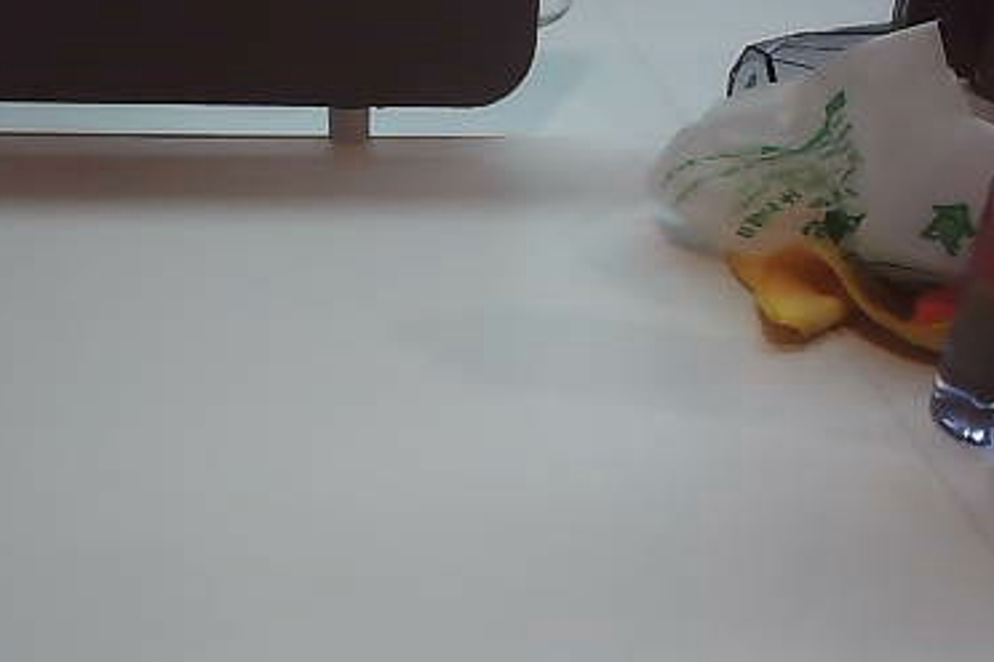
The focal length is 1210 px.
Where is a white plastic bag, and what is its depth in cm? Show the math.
Location: (869, 156)
Endpoints: (795, 83), (874, 270)
Apparent size = sqrt((874 - 795)^2 + (270 - 83)^2) = 203 px
Actual size: about 7.8 cm
Distance from the camera = focal length * actual size / apparent size = 1210 * 7.8 / 203 = 46.5 cm
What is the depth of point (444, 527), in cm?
37.0
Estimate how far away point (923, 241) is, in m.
0.433
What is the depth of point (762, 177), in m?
0.483
